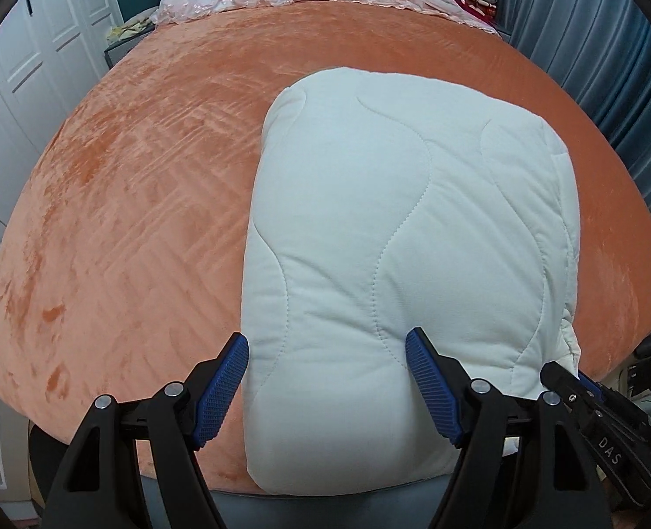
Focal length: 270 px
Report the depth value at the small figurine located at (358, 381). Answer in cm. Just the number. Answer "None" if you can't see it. None
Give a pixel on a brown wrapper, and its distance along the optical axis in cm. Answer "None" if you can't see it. None
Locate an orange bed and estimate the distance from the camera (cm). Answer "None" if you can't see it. (150, 175), 28.7 cm
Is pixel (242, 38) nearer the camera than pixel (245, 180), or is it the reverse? pixel (245, 180)
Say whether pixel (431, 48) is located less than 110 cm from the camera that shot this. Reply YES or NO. YES
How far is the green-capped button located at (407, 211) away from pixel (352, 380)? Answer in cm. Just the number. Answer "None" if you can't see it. None
